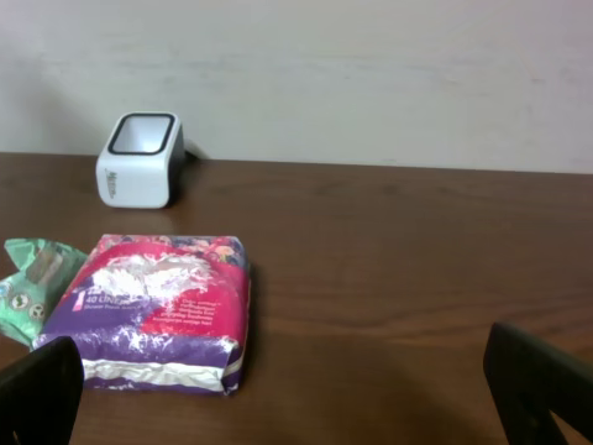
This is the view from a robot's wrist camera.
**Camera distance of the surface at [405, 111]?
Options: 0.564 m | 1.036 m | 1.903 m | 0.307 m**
0.564 m

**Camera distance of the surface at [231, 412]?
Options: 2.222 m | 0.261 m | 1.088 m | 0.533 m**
0.261 m

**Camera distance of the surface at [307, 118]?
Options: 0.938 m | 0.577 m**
0.577 m

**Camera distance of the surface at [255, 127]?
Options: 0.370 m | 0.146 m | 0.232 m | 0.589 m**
0.589 m

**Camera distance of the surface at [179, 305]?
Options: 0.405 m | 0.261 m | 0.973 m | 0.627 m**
0.261 m

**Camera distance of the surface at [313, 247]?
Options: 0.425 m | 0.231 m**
0.425 m

